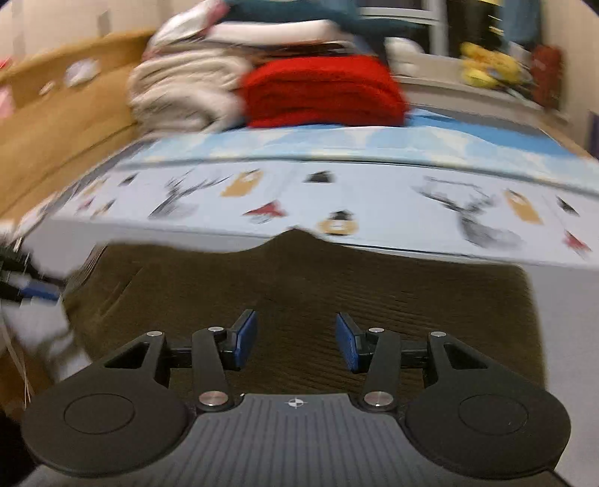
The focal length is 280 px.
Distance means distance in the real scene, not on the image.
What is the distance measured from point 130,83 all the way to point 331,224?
1289mm

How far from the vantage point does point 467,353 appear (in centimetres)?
7.4

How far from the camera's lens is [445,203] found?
49.9cm

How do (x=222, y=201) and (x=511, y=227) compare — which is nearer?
(x=511, y=227)

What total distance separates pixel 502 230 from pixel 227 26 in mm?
1230

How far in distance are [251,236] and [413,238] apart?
27.4cm

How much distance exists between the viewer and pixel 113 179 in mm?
837

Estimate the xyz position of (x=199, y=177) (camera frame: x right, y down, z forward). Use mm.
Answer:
(-264, -205, 715)

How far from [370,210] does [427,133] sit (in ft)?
1.684

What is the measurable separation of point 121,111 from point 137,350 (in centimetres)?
144.9

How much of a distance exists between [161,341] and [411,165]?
702 mm

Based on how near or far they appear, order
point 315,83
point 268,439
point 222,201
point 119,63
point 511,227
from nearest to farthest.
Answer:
point 268,439 < point 511,227 < point 222,201 < point 315,83 < point 119,63

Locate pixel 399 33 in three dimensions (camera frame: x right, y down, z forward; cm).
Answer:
(38.4, -82.1, 75.6)

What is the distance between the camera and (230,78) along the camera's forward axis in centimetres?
92.4

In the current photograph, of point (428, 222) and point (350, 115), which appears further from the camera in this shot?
point (350, 115)

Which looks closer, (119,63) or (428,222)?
(428,222)

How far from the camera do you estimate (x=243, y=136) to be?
93.6 centimetres

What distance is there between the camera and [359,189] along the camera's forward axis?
570mm

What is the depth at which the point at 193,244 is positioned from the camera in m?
0.483

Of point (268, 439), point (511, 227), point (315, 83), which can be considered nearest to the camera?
point (268, 439)

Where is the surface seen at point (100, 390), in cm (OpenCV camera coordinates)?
(-4.8, 3.4, 5.0)

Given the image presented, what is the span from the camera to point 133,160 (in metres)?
0.953

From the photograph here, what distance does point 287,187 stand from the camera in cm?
60.8
